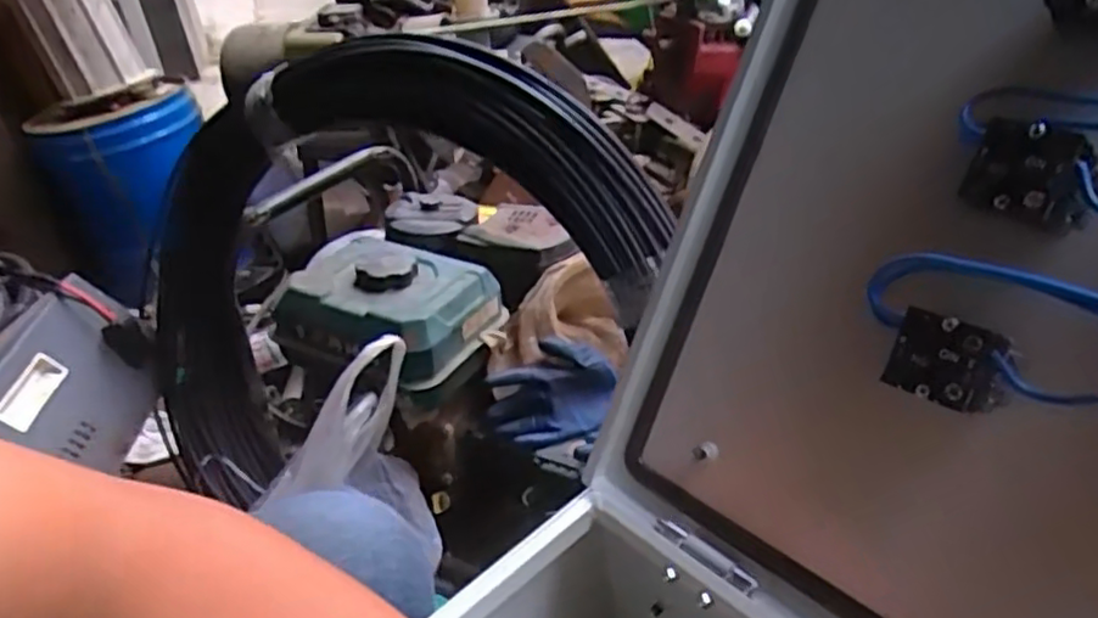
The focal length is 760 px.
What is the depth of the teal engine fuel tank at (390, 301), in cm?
90.7
